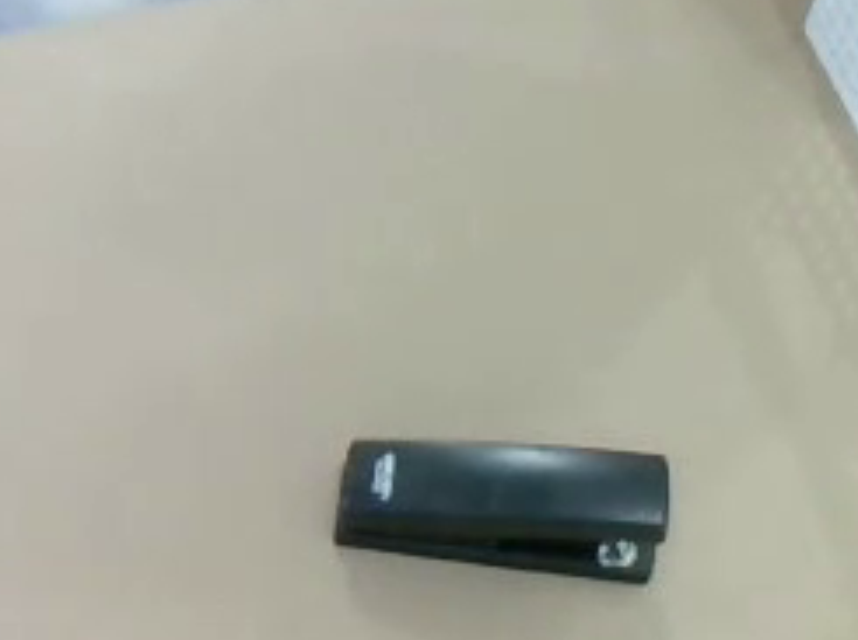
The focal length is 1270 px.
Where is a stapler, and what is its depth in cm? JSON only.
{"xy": [502, 508], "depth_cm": 42.7}
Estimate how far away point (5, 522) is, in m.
0.43
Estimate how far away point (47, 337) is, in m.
0.46
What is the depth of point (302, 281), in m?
0.50
